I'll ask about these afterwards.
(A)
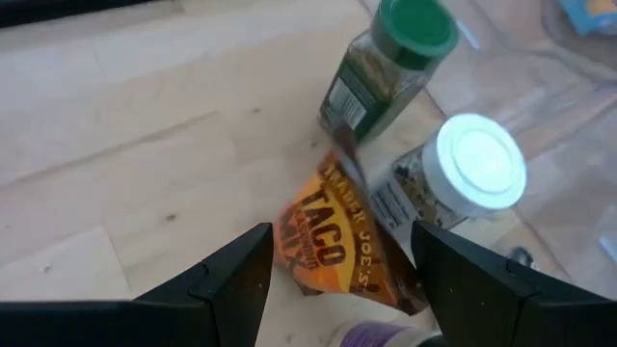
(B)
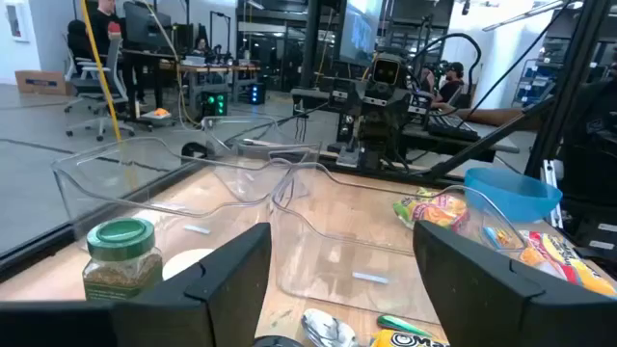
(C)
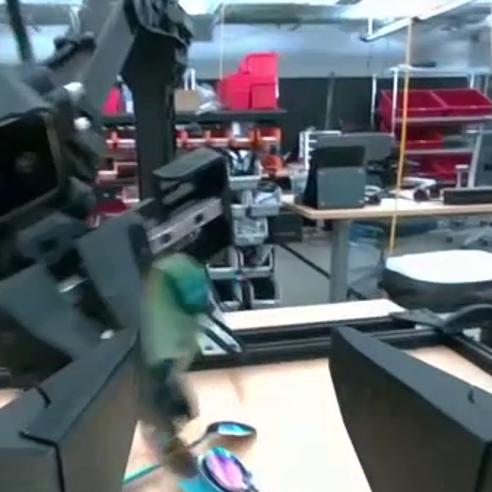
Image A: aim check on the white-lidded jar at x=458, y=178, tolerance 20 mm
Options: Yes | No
No
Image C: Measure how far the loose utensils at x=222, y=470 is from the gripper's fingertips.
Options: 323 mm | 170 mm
323 mm
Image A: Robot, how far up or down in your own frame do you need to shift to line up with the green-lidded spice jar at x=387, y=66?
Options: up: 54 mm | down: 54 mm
up: 54 mm
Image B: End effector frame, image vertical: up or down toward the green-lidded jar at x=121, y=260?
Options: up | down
down
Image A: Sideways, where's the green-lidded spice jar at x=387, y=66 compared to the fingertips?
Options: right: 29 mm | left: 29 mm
right: 29 mm
